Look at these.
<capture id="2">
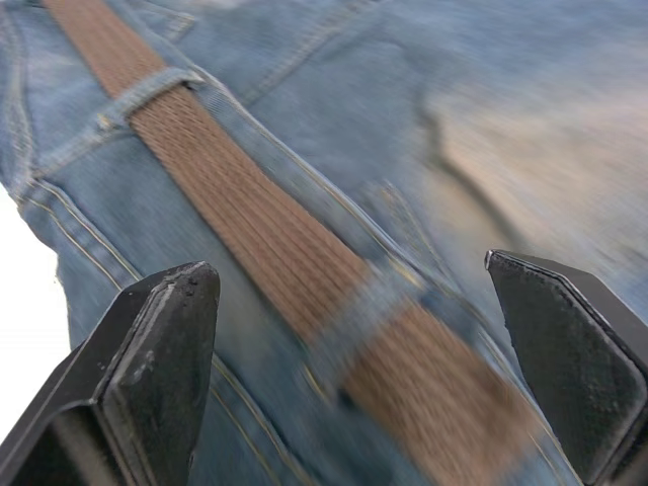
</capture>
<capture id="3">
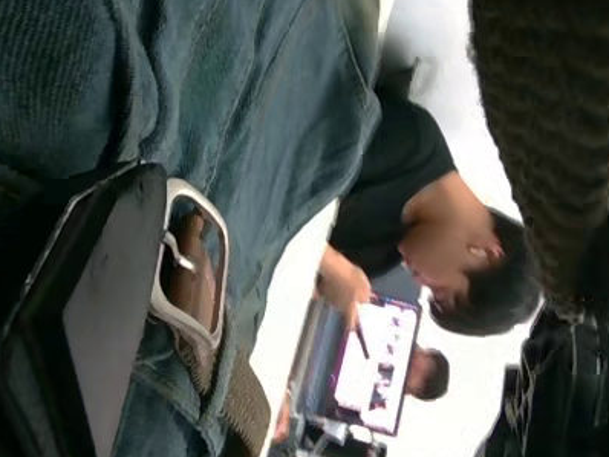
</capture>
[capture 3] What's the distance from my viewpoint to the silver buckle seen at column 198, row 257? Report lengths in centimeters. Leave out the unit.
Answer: 13.9
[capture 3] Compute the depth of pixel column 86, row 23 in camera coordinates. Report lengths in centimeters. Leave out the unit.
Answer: 8.4
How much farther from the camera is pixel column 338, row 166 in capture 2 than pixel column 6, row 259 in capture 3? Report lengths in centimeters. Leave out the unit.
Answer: 9.0
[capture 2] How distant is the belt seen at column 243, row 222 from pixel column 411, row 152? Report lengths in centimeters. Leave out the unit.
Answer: 7.4
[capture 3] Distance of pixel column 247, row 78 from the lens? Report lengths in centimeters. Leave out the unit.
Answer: 17.1
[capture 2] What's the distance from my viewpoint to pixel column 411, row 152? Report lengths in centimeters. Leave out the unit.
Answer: 15.8
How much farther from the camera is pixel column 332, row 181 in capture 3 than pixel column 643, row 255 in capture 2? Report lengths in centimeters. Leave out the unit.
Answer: 18.3
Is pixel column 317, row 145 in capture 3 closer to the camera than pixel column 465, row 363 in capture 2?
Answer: no
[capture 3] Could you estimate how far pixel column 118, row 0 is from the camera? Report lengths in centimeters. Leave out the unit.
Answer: 8.9
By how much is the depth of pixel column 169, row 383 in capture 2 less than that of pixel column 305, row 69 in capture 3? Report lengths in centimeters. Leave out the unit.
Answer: 17.9
